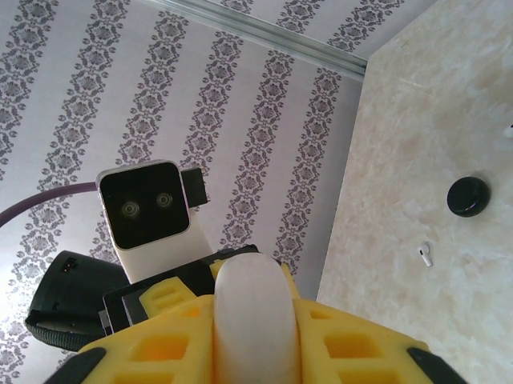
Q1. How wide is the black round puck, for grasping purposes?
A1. 1.9 inches.

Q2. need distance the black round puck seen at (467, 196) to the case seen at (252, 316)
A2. 15.2 inches.

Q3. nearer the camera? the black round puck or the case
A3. The case.

